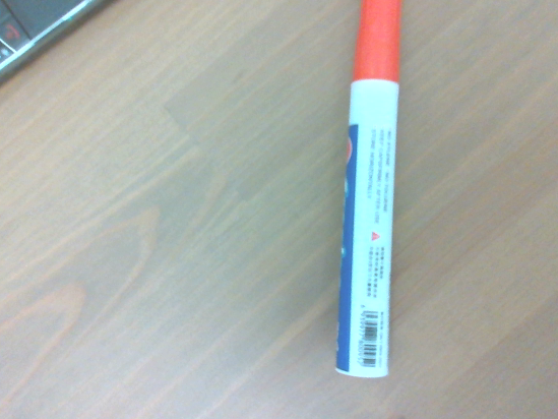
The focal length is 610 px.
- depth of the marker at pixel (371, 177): 19.4 centimeters.
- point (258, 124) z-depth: 21.4 centimeters.
